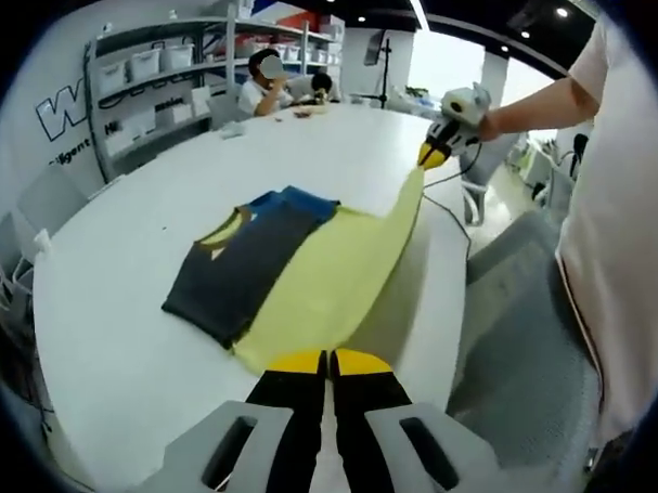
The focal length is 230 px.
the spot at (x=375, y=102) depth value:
6.0 feet
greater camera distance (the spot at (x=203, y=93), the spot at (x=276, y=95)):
The spot at (x=203, y=93)
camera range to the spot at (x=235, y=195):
1.7 feet
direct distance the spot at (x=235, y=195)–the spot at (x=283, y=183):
0.4 feet
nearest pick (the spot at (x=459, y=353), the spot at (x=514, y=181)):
The spot at (x=459, y=353)
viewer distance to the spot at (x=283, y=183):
1.8 feet
